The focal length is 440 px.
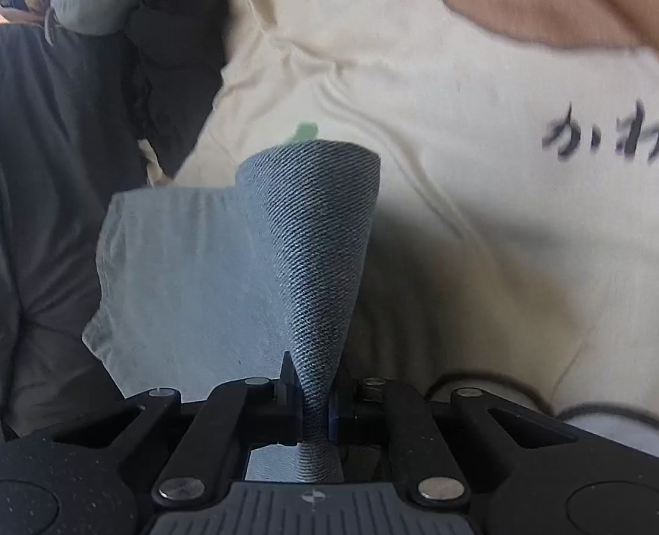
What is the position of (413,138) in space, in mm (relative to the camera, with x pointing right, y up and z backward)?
(40, 61, -202)

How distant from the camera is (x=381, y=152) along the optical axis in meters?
0.217

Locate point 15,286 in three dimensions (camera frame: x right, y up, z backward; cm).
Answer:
(-46.7, -3.1, -54.1)

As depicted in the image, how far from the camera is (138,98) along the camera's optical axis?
473 millimetres

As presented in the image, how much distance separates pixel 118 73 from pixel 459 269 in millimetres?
518

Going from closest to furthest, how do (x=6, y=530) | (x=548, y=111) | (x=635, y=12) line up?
(x=6, y=530)
(x=635, y=12)
(x=548, y=111)

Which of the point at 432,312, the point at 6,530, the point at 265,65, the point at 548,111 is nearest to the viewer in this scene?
the point at 6,530

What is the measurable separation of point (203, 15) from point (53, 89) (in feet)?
0.963

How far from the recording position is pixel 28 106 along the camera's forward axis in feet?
1.609

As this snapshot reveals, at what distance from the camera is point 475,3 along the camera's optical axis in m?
0.170

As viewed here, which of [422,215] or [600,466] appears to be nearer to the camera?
[600,466]

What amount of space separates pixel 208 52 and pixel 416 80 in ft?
0.852

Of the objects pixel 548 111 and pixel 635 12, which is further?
pixel 548 111

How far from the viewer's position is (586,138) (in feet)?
0.431

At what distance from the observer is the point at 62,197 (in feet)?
1.757

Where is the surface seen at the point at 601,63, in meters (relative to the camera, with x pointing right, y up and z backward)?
(0.096, 0.071, -0.123)

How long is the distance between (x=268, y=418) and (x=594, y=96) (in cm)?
14.5

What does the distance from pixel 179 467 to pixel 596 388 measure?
0.129m

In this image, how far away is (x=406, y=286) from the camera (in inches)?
7.74

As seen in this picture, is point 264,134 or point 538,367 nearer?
point 538,367

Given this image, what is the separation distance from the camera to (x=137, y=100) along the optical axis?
1.563 feet

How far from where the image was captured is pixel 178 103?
418 mm

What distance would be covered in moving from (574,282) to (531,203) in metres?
0.034
